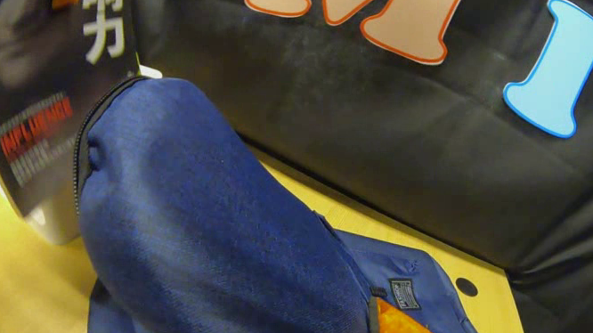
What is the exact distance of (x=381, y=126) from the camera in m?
0.473

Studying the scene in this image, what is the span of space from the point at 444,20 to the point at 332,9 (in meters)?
0.182

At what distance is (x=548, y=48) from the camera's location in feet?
0.953

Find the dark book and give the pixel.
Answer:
(55, 85)

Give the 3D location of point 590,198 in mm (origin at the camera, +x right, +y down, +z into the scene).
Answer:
(578, 66, 337)

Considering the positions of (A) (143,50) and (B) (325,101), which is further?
(A) (143,50)

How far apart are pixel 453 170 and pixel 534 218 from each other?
221 mm

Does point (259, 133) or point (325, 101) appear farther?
point (259, 133)

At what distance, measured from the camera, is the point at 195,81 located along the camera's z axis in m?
0.587

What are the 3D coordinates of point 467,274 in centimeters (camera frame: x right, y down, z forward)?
(32.5, 24.4, 44.8)

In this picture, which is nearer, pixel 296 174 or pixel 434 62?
pixel 434 62

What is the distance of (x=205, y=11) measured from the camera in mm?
497

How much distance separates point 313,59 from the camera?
1.524 ft

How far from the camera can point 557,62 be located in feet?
0.957

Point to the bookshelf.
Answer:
(51,223)

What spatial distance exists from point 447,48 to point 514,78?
4.95 inches

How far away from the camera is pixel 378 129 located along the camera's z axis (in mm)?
476

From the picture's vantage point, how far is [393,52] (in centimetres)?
40.7

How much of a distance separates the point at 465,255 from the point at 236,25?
723mm
